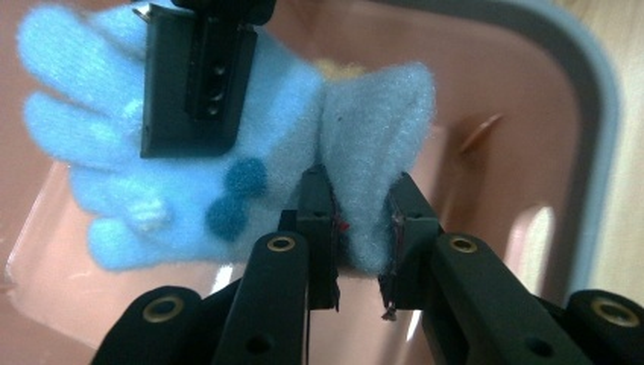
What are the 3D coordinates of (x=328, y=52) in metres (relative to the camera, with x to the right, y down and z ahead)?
(0.003, -0.064, 0.161)

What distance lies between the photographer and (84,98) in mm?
90

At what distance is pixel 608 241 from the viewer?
15.7 centimetres

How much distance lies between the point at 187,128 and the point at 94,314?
15.8 centimetres

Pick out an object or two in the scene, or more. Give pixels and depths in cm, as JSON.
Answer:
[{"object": "fuzzy light-blue glove", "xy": [251, 145], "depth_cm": 10.1}]

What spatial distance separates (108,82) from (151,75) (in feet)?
0.066

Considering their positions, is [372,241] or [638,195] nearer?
[372,241]

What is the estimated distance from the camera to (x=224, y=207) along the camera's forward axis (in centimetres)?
10.9

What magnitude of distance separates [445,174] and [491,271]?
11.8cm

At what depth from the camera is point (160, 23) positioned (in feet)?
0.242

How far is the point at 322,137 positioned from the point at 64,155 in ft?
0.252

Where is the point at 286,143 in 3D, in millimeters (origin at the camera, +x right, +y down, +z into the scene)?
(-10, -11, 96)

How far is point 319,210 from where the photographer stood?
0.252ft

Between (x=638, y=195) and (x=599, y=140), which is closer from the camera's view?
(x=599, y=140)

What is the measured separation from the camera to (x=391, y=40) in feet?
0.447

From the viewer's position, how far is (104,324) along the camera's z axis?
18.2cm

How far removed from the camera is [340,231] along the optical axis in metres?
0.085

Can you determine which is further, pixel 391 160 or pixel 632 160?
pixel 632 160
